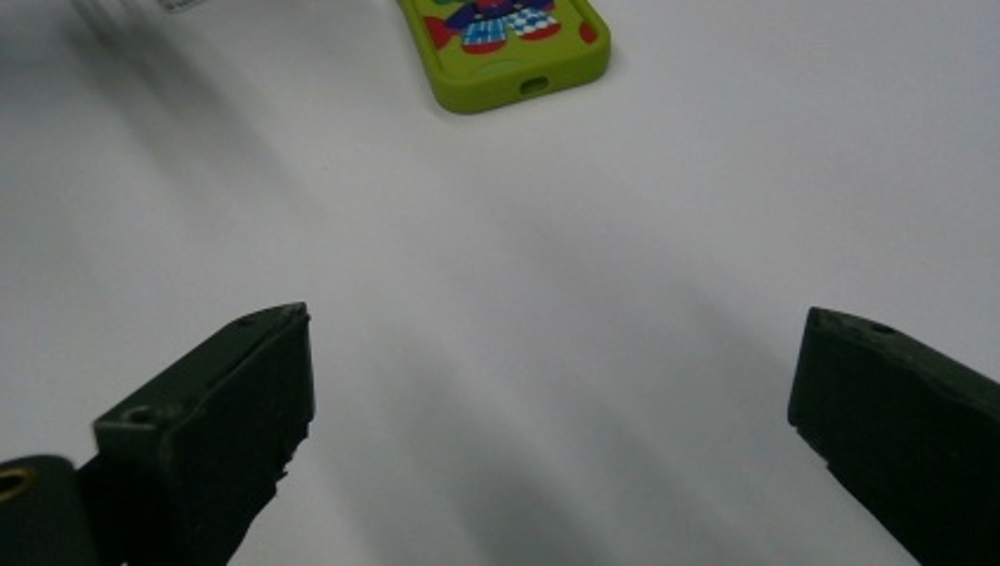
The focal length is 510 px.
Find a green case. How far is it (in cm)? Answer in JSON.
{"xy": [508, 50], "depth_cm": 20.5}
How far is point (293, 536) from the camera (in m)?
0.128
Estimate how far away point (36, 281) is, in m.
0.180
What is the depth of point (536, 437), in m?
0.135
